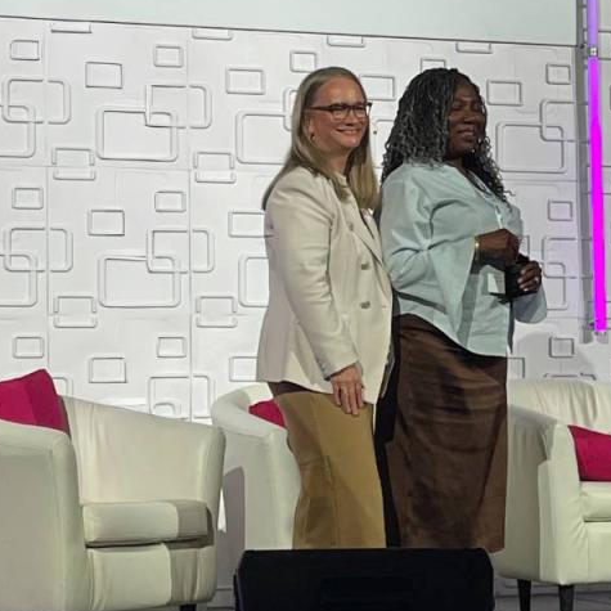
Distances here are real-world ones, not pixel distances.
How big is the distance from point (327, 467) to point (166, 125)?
235 cm

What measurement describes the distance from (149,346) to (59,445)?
1.39m

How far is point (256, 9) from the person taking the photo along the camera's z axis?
5.89 m

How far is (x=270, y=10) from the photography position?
5902mm

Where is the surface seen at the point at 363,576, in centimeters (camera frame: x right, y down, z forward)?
(10, 48, 302)

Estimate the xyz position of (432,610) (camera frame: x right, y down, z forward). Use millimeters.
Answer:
(227, 543, 3024)

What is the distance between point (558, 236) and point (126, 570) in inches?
92.8

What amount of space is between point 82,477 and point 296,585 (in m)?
2.23

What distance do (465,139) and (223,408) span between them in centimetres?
146

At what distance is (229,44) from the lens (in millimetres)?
5861

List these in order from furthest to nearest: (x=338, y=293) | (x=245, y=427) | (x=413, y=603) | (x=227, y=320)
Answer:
1. (x=227, y=320)
2. (x=245, y=427)
3. (x=338, y=293)
4. (x=413, y=603)

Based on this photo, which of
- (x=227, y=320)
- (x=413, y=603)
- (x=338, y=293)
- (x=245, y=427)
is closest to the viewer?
(x=413, y=603)

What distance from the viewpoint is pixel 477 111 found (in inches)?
164

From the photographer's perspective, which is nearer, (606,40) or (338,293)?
(338,293)

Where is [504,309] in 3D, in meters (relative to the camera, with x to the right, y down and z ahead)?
(0.49, 0.01, 4.16)

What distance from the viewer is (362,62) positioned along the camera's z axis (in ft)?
19.6

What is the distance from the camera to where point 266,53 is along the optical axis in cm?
589

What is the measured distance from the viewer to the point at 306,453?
3745mm

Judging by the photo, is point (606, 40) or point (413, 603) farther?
point (606, 40)

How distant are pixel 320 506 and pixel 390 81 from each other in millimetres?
2610

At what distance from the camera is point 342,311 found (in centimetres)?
381

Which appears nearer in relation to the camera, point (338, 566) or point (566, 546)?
point (338, 566)

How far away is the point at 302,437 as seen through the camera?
12.3ft
